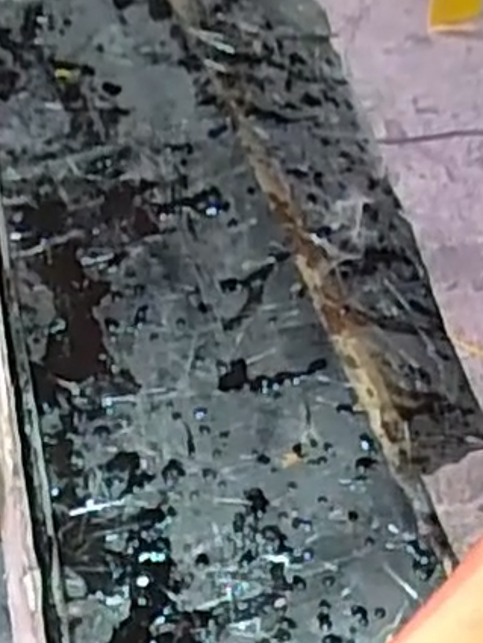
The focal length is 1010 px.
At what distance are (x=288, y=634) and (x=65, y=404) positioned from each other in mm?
211

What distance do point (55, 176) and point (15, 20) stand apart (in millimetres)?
169

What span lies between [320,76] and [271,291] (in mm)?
239

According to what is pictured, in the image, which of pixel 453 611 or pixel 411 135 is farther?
pixel 411 135

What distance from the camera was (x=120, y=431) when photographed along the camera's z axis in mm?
659

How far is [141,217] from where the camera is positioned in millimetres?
747

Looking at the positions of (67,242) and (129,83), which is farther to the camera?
(129,83)

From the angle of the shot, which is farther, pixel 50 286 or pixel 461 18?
pixel 461 18

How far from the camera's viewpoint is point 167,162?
0.769m

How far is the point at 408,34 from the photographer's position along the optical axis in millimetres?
2063

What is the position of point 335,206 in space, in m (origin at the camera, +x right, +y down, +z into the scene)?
(0.070, -0.085, 0.775)

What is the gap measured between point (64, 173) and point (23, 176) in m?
0.030

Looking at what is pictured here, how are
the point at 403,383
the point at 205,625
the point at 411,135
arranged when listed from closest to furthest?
the point at 205,625
the point at 403,383
the point at 411,135

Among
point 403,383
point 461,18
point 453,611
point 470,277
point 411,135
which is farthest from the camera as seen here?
point 461,18

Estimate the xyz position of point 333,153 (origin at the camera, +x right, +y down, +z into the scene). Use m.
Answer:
(0.072, -0.131, 0.814)

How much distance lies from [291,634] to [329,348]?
19.7 cm

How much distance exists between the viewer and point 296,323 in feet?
2.301

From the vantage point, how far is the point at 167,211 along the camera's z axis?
0.750 m

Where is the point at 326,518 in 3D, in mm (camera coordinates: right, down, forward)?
(54, 124, 631)

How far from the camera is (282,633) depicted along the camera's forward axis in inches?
23.38

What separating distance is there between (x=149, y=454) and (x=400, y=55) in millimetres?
1538

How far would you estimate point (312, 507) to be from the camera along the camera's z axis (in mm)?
635

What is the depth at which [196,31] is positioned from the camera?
85.2cm
